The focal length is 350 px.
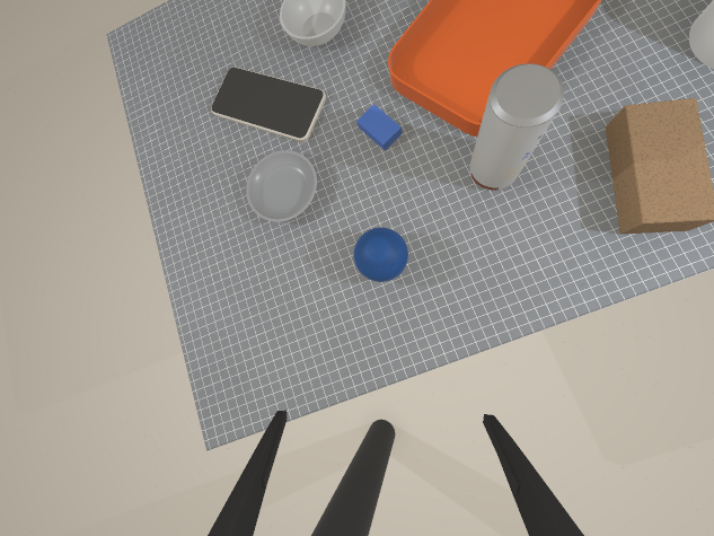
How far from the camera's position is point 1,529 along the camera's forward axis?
1.40m

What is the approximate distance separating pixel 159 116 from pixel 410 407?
1.08m

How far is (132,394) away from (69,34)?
185.1 cm

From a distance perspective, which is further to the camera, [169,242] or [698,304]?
[698,304]

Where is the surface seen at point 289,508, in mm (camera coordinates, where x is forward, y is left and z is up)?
(1206, 236, -834)

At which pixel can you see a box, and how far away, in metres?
(660, 168), 0.322 metres

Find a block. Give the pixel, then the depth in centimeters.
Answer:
(379,126), 41.0 centimeters

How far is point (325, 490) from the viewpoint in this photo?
46.97 inches

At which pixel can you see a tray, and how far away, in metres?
(479, 49), 0.414 metres

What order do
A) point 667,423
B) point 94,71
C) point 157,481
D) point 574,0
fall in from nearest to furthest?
point 574,0 < point 667,423 < point 157,481 < point 94,71

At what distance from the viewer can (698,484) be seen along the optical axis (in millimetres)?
1003

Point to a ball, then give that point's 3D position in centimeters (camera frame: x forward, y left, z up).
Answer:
[380,254], at (34.1, -2.3, 1.3)

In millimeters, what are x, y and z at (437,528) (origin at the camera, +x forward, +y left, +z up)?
(1110, -255, -833)

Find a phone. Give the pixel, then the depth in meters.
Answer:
(269, 104), 0.452 meters

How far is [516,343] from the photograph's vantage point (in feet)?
3.79

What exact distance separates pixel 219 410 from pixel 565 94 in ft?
1.75

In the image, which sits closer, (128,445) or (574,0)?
(574,0)

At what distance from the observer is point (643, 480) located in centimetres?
102.9

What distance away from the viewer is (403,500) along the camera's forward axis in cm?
114.2

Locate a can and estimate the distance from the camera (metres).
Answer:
[514, 123], 0.262 metres

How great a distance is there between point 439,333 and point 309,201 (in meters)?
0.21

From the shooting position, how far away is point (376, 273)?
34.9cm

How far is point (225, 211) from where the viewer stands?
0.45m
